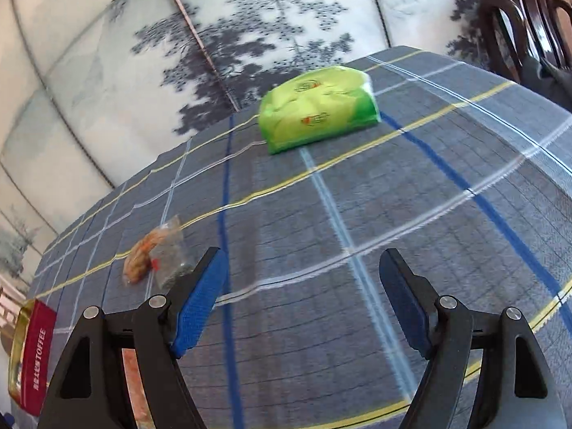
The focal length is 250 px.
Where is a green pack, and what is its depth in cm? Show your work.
Location: (319, 111)
Edges: (257, 122), (373, 89)
Span in the image = √((373 - 257)² + (122 - 89)²) = 121 px
Physical span ≈ 13.4 cm
Depth = focal length × physical span / span in the image = 250 × 13.4 / 121 = 27.7 cm
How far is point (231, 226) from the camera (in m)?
0.235
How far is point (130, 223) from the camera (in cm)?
33.3
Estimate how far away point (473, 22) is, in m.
0.616
